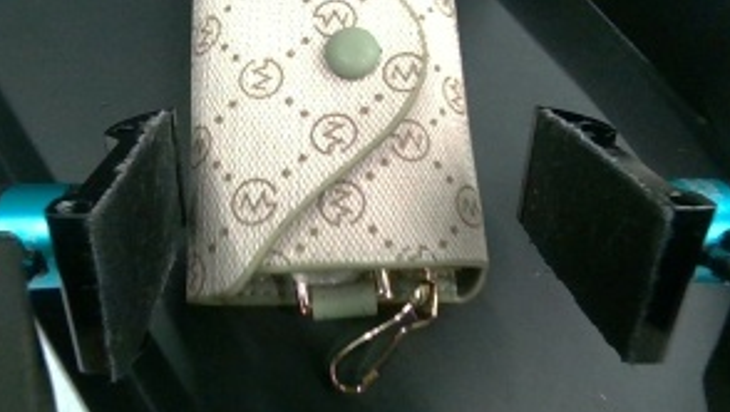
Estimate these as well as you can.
camera to the green snap button at pixel (x=356, y=53) distance pls Answer: about 9 cm
11 cm: is the surface at (x=162, y=209) farther than that from the camera? Write 1 for yes and 0 for no. Answer: 0
Determine whether the surface at (x=666, y=204) is positioned farther from the camera than the surface at (x=684, y=90). Write 1 for yes and 0 for no. Answer: 0
please estimate depth for the surface at (x=415, y=60) Answer: about 10 cm
Give me the range from the camera to the surface at (x=602, y=326). Answer: about 9 cm
